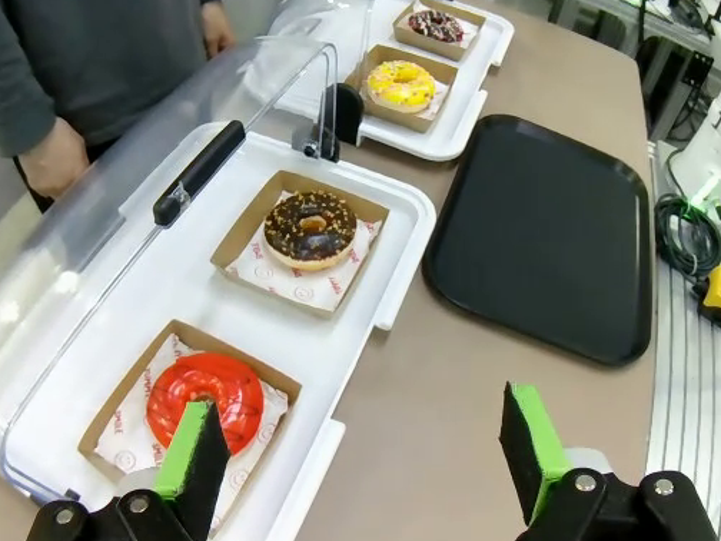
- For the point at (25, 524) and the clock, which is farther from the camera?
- The camera can't see the clock from here.
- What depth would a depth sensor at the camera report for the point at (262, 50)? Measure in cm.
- 53.9 centimeters
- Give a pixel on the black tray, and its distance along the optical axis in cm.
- (545, 235), 58.5 centimeters
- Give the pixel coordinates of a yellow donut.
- (401, 85)
